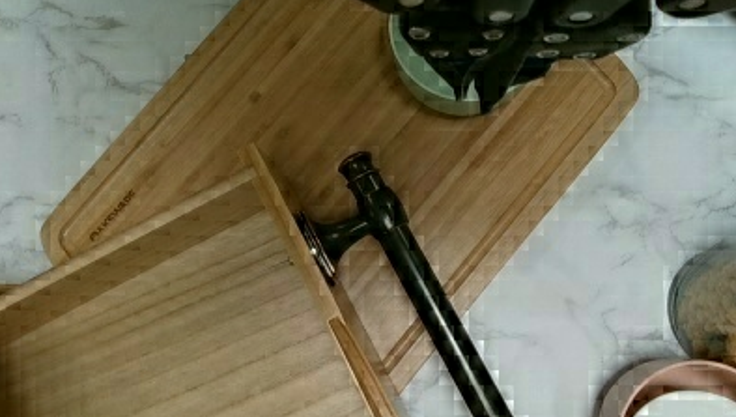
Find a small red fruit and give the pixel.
not in the image
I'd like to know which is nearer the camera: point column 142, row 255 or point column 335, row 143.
point column 142, row 255
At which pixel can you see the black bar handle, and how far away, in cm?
column 410, row 253, 37 cm
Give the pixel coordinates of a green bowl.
column 423, row 85
